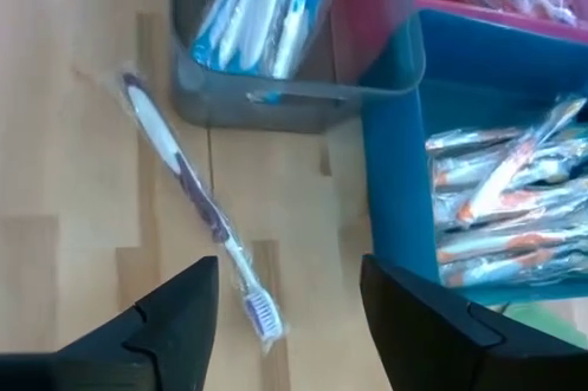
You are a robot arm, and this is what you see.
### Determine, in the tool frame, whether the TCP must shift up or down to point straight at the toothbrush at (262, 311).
down

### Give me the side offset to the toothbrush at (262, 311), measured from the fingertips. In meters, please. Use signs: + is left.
0.011

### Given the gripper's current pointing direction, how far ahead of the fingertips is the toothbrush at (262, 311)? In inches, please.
3.9

